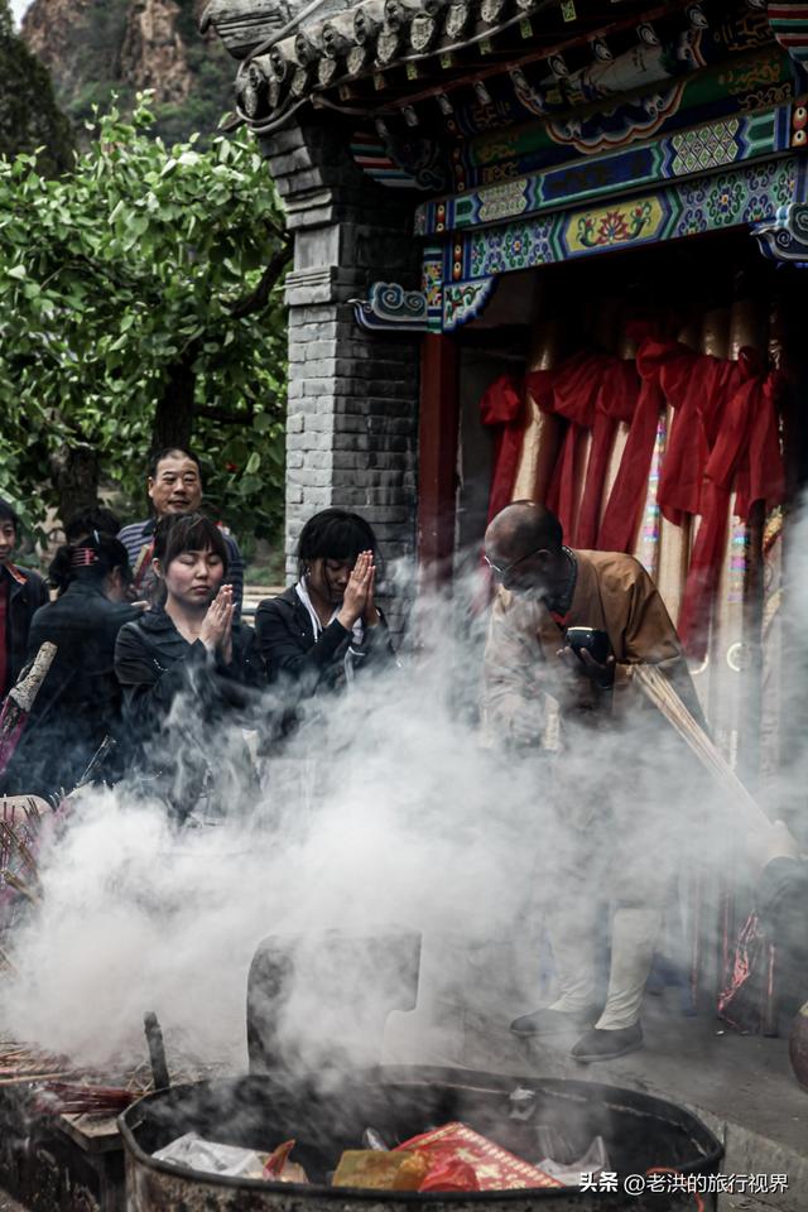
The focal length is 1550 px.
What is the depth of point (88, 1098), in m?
4.043
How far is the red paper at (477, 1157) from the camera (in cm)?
350.8
